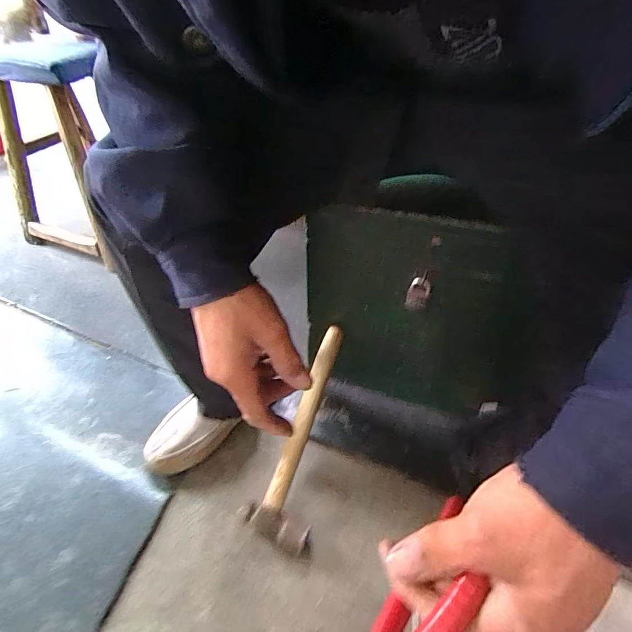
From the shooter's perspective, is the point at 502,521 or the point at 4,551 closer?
the point at 502,521

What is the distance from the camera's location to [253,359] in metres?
0.293

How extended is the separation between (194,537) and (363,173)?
0.529m

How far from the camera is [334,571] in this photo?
1.730 feet

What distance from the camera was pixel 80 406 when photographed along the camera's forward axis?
658 millimetres

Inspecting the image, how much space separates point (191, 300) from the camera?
29.4 centimetres

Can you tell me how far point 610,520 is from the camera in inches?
7.06

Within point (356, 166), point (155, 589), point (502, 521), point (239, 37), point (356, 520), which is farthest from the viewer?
point (356, 520)

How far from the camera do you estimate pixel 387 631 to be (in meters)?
0.241

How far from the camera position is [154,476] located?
1.945 feet

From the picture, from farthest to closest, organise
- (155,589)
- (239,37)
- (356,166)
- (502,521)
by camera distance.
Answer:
(155,589), (356,166), (502,521), (239,37)

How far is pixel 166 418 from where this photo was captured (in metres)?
0.626

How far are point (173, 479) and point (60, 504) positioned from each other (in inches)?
6.13

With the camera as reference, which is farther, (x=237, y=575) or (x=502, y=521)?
(x=237, y=575)

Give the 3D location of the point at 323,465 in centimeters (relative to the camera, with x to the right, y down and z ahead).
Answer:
(0.8, 23.5, 62.7)

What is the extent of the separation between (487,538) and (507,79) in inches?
10.40

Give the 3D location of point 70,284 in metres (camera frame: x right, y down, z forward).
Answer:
(-0.580, -0.078, 0.841)

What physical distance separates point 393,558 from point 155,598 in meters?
0.413

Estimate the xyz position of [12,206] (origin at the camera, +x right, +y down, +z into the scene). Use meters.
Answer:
(-0.992, -0.360, 1.128)

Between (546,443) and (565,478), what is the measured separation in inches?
1.11

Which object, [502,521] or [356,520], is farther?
[356,520]

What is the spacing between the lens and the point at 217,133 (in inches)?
10.88

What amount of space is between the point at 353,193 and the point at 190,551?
515 mm
